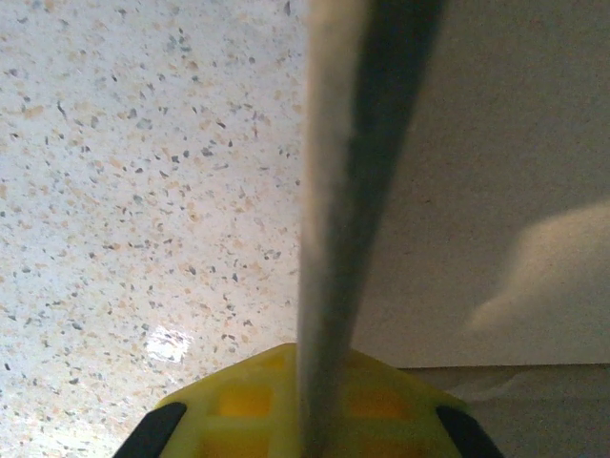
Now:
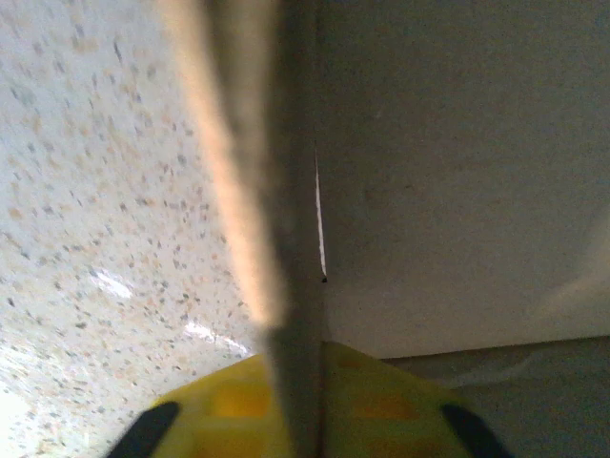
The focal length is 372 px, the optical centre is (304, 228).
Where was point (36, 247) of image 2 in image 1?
[21, 308]
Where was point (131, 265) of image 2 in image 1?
[109, 312]
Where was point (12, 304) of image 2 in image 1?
[9, 369]
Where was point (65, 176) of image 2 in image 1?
[36, 234]
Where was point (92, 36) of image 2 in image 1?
[38, 101]
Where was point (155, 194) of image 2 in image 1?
[119, 237]
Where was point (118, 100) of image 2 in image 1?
[70, 154]
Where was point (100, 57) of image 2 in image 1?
[48, 119]
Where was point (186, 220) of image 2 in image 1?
[153, 258]
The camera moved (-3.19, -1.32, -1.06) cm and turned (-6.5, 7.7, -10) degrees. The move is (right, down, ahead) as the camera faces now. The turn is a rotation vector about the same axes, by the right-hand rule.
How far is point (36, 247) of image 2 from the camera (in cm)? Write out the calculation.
Same point in image 1: (21, 308)
Lens distortion: small
Without the rotation = (21, 308) rotated by (6.5, -7.7, 10) degrees = (-71, 212)
Shift in x = -71 - 36 = -107 px
Pixels from centre = -71 - 304 = -375 px
Depth = (focal length * move right - pixels from centre * move ahead) / shift = (372 * (-3.19) - (-375) * (-1.06)) / (-107) = (-1186.68 - 397.5) / (-107) = -1584.18 / (-107) = 14.8 cm
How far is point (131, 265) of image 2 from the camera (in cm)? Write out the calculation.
Same point in image 1: (109, 312)
Lens distortion: small
Without the rotation = (109, 312) rotated by (6.5, -7.7, 10) degrees = (35, 232)
Shift in x = 35 - 131 = -96 px
Pixels from centre = 35 - 304 = -269 px
Depth = (focal length * move right - pixels from centre * move ahead) / shift = (372 * (-3.19) - (-269) * (-1.06)) / (-96) = (-1186.68 - 285.14) / (-96) = -1471.82 / (-96) = 15.3 cm
